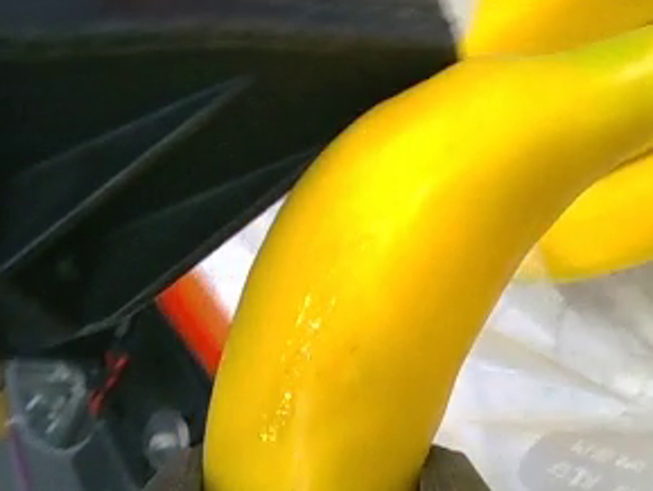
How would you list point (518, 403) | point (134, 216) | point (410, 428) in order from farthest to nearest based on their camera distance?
point (518, 403), point (134, 216), point (410, 428)

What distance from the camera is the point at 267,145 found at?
0.146m

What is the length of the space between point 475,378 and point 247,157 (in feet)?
0.755

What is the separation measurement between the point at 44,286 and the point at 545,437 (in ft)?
0.784

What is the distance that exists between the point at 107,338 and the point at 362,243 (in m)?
0.381

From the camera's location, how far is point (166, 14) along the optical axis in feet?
0.391

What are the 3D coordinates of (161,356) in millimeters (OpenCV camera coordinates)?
(-85, 58, 461)

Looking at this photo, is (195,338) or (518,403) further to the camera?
(195,338)

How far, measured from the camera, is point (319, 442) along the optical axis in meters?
0.117

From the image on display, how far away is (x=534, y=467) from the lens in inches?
13.18

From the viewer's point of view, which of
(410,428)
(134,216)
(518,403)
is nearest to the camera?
(410,428)

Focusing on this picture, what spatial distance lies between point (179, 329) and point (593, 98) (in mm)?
348

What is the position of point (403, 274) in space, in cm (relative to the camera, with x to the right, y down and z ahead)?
(1.1, 0.4, 12.3)

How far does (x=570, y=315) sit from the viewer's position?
1.096 feet

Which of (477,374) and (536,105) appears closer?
(536,105)

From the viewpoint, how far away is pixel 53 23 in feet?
0.364

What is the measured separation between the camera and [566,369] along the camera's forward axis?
1.091 ft

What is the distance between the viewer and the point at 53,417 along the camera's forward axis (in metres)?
0.511

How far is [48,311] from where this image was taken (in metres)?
0.144

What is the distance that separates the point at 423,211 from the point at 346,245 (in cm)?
1.2

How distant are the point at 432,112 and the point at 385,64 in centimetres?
1.2

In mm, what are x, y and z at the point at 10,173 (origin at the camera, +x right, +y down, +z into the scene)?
(-47, -10, 136)
